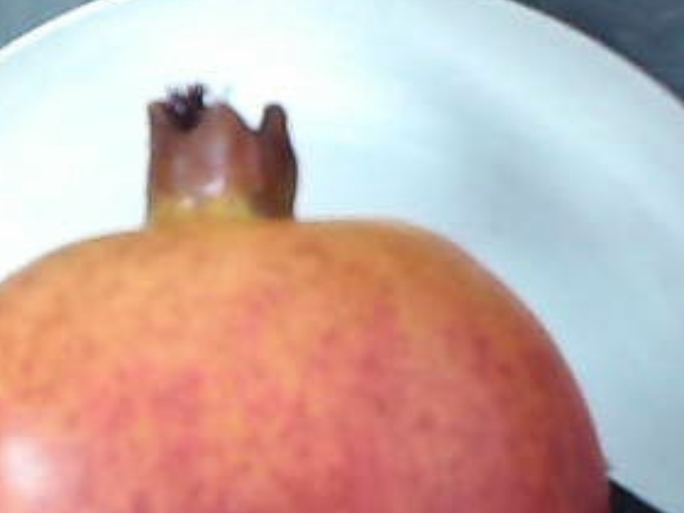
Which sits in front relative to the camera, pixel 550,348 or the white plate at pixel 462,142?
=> Pixel 550,348.
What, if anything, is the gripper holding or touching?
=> No gripper is visible
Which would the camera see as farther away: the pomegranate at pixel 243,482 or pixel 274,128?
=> Pixel 274,128.
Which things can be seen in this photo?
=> A pomegranate and a white plate on a dark surface are in view.
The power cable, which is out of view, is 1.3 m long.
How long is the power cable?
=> The power cable is 1.3 m long.
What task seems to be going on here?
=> Possibly handling a piece of fruit
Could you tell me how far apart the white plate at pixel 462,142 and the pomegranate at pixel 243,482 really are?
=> 14.1cm.
